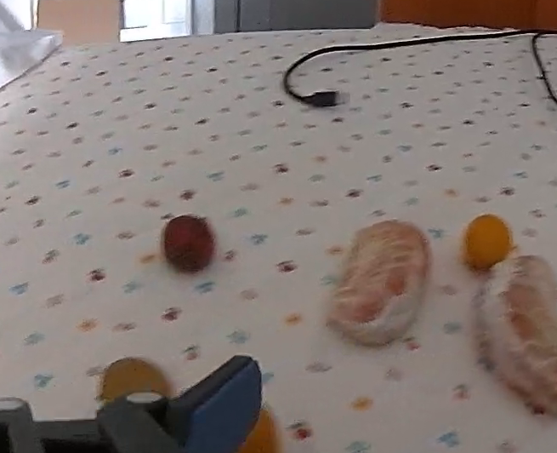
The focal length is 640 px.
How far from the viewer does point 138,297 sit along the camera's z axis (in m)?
0.27

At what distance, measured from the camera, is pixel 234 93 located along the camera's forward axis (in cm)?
44.3

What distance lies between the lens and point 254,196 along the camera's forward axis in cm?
33.7

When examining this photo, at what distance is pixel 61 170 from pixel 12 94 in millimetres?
137

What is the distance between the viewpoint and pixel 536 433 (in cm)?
20.9

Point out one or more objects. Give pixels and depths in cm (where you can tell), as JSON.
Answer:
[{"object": "orange fruit", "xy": [248, 452]}, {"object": "dark red cherry-like fruit", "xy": [189, 242], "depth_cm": 28.0}, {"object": "dotted tablecloth", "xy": [13, 175], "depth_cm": 35.5}, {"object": "brownish-yellow small fruit", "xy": [132, 377]}, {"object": "small orange kumquat", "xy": [489, 242], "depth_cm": 27.8}, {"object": "black cable", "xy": [552, 93]}]

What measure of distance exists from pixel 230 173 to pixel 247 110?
83 millimetres

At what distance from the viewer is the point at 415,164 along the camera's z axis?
36.3cm

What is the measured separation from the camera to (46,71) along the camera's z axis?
48.1 centimetres

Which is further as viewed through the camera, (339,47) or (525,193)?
(339,47)

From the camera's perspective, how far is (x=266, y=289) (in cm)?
27.8

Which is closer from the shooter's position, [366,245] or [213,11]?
[366,245]

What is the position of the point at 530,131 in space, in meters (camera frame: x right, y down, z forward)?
(0.168, -0.065, 0.398)

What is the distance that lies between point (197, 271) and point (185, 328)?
0.113ft

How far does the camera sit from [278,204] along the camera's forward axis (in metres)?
0.33

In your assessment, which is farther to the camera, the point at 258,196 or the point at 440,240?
the point at 258,196

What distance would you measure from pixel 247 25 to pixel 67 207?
4.980 feet

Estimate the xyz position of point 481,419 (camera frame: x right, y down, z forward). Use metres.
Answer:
(0.072, 0.072, 0.217)
